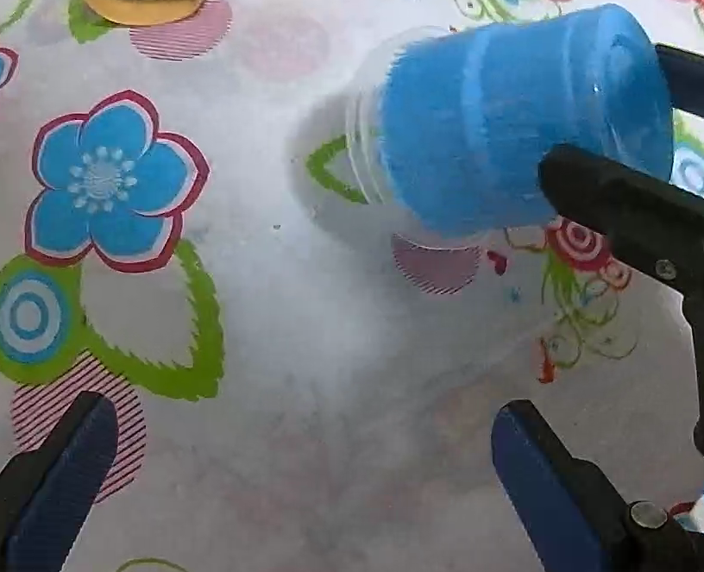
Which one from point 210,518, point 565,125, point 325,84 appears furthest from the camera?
point 325,84

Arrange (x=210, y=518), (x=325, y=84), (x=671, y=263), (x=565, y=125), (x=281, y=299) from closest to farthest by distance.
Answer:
1. (x=671, y=263)
2. (x=565, y=125)
3. (x=210, y=518)
4. (x=281, y=299)
5. (x=325, y=84)

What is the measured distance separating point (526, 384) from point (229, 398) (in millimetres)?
111

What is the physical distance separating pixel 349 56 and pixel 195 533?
21.4 centimetres

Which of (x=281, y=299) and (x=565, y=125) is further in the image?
(x=281, y=299)

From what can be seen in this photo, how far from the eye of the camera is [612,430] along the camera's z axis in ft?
0.618

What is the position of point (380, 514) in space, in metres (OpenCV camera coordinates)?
(0.011, 0.081, 0.177)

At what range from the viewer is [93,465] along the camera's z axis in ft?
0.318

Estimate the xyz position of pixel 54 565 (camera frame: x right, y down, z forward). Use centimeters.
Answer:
(-5.1, 5.1, 7.3)

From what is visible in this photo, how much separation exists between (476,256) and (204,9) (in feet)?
0.600

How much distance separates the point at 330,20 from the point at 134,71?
0.331ft

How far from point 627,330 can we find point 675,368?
30 mm

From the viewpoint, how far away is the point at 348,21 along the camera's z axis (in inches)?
9.45

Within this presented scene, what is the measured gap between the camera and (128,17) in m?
0.231

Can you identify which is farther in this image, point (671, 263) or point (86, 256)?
point (86, 256)

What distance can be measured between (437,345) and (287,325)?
0.185ft

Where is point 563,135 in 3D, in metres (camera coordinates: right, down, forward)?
(0.050, -0.034, 0.113)

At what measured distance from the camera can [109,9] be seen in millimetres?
225

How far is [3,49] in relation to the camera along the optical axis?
0.231 meters

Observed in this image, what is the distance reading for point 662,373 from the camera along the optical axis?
0.643 ft

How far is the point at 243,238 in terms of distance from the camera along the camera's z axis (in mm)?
204

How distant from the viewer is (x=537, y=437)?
101 millimetres

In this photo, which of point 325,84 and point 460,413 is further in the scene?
point 325,84
